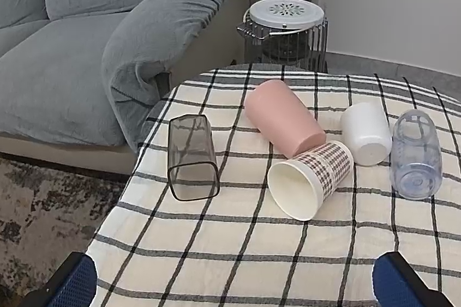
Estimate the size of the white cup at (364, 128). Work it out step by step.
Real span ≈ 8.7 cm
Edge pixels: (361, 102), (370, 166)
Span in pixels = √((370 - 361)² + (166 - 102)²) = 65 px
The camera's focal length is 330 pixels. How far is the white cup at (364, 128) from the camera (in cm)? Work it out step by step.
Depth = focal length · real span / span in pixels = 330 · 8.7 / 65 = 44.2 cm
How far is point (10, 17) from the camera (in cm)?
124.7
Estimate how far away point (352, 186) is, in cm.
41.8
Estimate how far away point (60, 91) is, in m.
0.75
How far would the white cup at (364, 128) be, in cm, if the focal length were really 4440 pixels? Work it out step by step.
Depth = focal length · real span / span in pixels = 4440 · 8.7 / 65 = 594.3 cm
